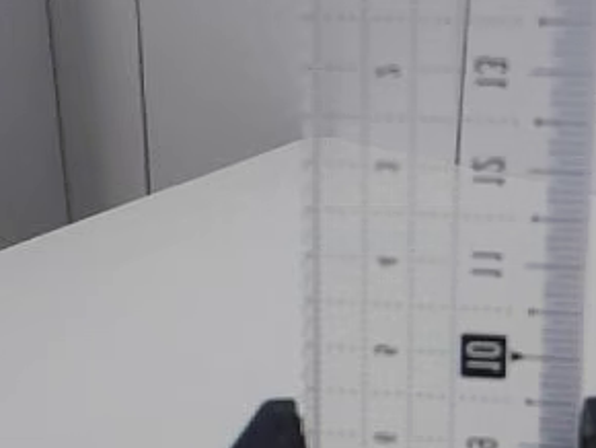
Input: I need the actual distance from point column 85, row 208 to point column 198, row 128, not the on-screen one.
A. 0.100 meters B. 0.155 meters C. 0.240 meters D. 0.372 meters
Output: C
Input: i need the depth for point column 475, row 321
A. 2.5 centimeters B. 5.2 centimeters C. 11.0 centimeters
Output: C
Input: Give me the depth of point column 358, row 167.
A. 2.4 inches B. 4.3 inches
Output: B
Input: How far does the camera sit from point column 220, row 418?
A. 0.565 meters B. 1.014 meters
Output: A
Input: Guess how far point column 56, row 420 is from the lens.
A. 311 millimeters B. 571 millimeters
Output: B
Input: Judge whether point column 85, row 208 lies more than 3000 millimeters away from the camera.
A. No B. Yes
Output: A
